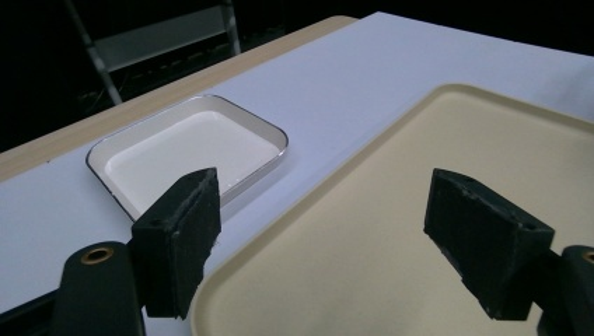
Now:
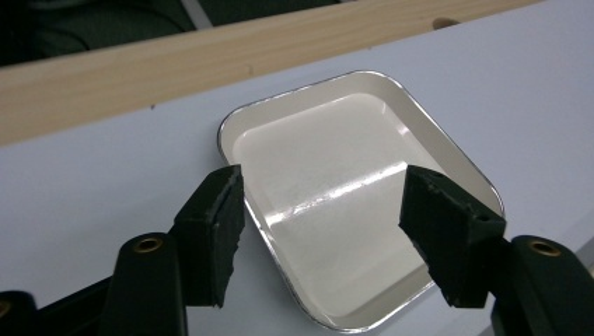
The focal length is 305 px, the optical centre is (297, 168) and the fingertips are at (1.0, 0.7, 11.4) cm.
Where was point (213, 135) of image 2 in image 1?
[84, 162]
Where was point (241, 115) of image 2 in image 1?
[108, 143]
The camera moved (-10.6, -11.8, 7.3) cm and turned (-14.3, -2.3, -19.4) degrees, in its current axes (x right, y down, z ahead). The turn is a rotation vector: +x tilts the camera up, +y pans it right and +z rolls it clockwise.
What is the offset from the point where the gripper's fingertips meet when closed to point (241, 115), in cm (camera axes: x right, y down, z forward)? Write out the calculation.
Match in image 1: (108, 143)
Lens distortion: small
With the camera's turn undone = (108, 143) rotated by (14.3, 2.3, 19.4) degrees = (143, 1)
Shift in y = 1 - 115 = -114 px
Pixels from centre = 1 - 168 = -167 px
Depth = (focal length × move down - pixels from centre × move ahead) / shift = (305 × (-11.8) - (-167) × 7.3) / (-114) = (-3599 - (-1219.1)) / (-114) = -2379.9 / (-114) = 20.9 cm
Right of the camera = (x - centre x) × depth / focal length = (241 - 297) × 20.9 / 305 = -3.8 cm
Down from the camera = (y - centre y) × depth / focal length = (115 - 168) × 20.9 / 305 = -3.6 cm
Offset = (right, down, depth) - fingertips = (-3.8, -3.6, 20.9) - (1.0, 0.7, 11.4) = (-4.8, -4.3, 9.5) cm
Would the fingertips close on that exact spot? no
